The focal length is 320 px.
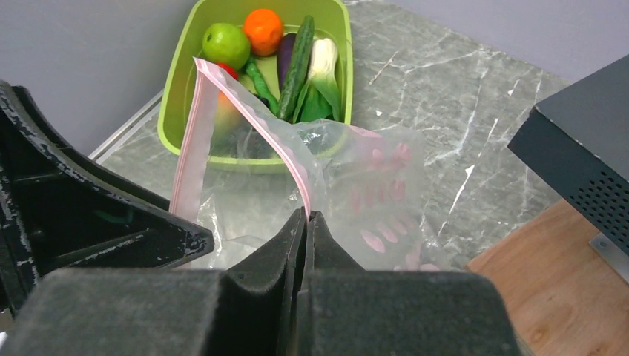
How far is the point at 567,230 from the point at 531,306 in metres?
0.132

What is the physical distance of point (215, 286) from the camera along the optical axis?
0.033m

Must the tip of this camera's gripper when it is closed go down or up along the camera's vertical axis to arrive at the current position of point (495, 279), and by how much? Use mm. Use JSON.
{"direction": "down", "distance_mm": 121}

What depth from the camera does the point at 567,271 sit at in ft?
1.434

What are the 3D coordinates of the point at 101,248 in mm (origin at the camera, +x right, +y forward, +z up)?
(-101, 148, -33)

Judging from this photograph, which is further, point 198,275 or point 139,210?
point 139,210

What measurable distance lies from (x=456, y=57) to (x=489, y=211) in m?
0.316

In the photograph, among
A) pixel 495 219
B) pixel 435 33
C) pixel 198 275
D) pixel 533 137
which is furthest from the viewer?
pixel 435 33

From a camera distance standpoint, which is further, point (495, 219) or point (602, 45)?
point (602, 45)

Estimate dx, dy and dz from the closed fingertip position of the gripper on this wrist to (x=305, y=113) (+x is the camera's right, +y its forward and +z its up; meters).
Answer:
(-0.016, 0.317, 0.109)

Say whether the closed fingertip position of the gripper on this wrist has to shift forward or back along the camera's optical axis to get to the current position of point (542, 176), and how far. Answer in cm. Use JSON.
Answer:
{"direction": "forward", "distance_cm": 7.9}

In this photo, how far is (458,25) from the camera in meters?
0.649

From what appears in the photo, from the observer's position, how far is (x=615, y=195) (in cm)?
18.8

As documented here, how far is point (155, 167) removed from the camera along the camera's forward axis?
514 millimetres

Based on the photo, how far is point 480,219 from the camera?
0.482 metres

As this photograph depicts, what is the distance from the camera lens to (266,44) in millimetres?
580

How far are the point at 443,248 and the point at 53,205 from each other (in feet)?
1.471

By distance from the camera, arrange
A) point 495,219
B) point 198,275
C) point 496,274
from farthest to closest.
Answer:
point 495,219 → point 496,274 → point 198,275

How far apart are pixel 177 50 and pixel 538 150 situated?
20.38 inches

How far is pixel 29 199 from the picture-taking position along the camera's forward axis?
12.7 centimetres

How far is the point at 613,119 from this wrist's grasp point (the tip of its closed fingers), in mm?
206

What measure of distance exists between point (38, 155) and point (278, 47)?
0.517 meters

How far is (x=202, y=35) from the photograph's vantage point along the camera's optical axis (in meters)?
0.578

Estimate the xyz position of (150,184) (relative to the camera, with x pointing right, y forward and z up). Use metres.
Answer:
(-0.266, 0.502, -0.012)

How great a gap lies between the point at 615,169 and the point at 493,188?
0.338 meters

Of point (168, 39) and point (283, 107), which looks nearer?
point (283, 107)

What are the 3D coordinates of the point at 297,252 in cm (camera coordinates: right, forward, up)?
(-0.7, 9.7, -2.3)
